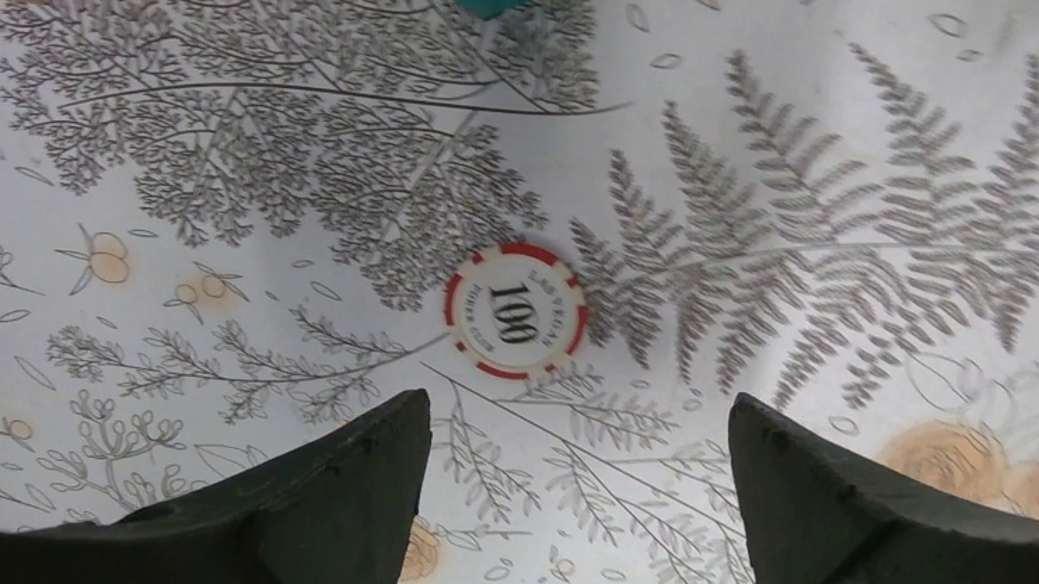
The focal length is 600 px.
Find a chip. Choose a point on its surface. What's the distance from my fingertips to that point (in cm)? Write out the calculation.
Where the fingertips would meet: pixel (573, 404), depth ≈ 14.9 cm
Chip: pixel (515, 311), depth ≈ 17.2 cm
Ahead = object depth - fingertip depth = 17.2 - 14.9 = 2.3 cm
Right of the fingertips ≈ -1.7 cm
Down from the fingertips ≈ -2.4 cm
Straight-line distance = sqrt(ahead^2 + right^2 + down^2) = sqrt(2.3^2 + (-1.7)^2 + (-2.4)^2) = 3.7 cm
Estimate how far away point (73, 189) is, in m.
0.165
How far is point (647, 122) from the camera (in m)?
0.154
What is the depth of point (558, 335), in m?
0.175
